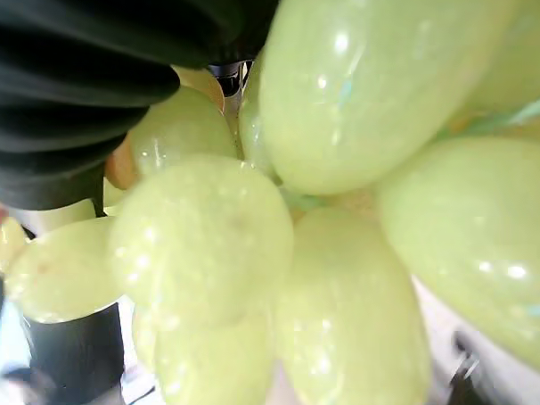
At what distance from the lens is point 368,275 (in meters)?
0.061

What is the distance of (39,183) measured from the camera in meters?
0.063

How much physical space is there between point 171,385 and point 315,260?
0.138ft

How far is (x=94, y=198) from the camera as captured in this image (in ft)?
0.243

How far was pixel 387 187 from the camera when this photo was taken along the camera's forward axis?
0.218 feet

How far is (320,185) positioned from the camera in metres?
0.066

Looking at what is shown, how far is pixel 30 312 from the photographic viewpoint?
81 millimetres

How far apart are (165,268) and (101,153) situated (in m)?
0.030

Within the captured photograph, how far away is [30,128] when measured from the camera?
0.156ft

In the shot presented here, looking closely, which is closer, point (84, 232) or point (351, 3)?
point (351, 3)

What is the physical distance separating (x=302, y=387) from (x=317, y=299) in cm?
1.9

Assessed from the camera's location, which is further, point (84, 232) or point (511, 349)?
point (84, 232)

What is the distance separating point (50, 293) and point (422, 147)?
0.104 metres

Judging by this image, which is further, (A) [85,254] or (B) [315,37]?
(A) [85,254]

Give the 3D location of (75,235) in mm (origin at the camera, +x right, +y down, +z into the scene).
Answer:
(-54, 9, 76)

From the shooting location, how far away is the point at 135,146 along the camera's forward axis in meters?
0.068

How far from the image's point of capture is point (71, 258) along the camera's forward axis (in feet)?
0.255

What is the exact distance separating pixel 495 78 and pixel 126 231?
0.080m

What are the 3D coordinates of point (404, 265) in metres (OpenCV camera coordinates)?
(0.029, 0.014, 0.064)

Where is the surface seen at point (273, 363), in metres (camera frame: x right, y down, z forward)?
(0.001, 0.039, 0.067)

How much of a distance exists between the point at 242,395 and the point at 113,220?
0.169ft
